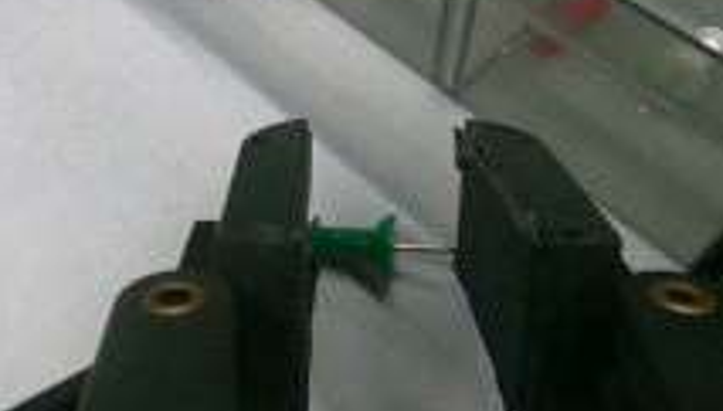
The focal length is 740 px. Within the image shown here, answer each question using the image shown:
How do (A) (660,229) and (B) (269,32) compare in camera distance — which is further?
(B) (269,32)

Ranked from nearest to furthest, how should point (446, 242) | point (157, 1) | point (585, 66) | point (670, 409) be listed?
point (670, 409) < point (585, 66) < point (446, 242) < point (157, 1)

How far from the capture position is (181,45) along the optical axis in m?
0.131

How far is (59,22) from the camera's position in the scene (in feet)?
0.438

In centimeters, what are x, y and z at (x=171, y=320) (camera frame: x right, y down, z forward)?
(-1.6, 1.0, 6.2)

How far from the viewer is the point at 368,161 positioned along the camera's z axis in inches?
4.77

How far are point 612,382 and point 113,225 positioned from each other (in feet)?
0.255

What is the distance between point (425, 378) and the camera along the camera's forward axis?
0.106m

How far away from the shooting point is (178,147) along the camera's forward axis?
0.400 feet

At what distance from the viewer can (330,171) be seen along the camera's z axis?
0.120 metres

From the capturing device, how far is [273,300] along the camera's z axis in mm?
67

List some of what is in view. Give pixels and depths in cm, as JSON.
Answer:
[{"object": "red pushpin", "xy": [571, 8], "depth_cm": 8.7}, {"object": "green pushpin", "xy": [354, 242], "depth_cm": 10.9}]

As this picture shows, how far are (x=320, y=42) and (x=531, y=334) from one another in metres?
0.077

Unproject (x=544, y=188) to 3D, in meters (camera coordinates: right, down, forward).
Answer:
(0.019, -0.002, 0.077)

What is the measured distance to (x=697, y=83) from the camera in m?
0.082

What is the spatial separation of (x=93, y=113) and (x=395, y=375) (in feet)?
0.220

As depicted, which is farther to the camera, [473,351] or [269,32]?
[269,32]

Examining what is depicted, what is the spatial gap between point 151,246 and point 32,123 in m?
0.033
